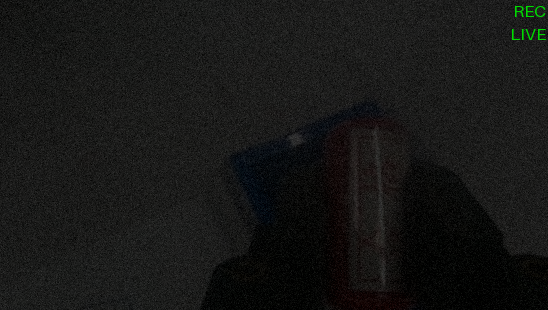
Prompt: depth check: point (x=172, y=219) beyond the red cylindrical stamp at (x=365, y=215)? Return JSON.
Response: {"answer": true}

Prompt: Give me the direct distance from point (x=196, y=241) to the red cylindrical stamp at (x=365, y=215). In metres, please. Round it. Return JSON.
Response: {"answer_m": 0.14}

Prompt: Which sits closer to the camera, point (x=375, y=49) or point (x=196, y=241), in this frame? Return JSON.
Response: {"answer": "point (x=196, y=241)"}

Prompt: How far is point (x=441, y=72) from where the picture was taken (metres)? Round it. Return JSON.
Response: {"answer_m": 0.21}

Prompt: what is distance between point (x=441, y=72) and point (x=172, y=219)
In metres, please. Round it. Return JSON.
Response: {"answer_m": 0.15}

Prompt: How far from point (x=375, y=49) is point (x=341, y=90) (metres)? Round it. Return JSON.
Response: {"answer_m": 0.04}

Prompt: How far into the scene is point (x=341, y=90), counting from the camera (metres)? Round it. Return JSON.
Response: {"answer_m": 0.26}

